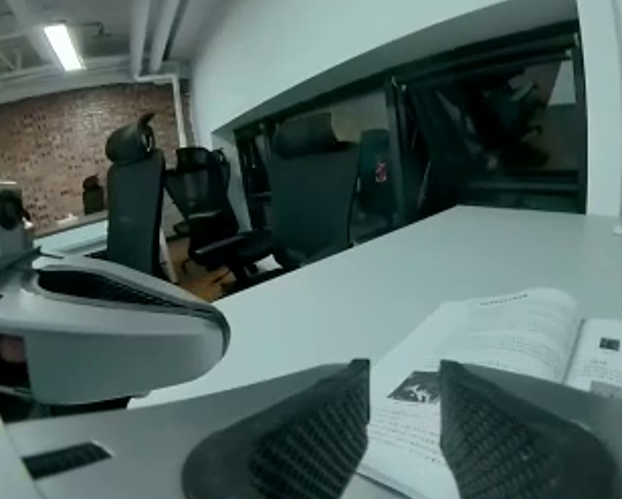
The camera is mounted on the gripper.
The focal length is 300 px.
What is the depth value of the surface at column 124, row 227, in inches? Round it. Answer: 46
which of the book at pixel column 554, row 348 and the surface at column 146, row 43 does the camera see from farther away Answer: surface at column 146, row 43
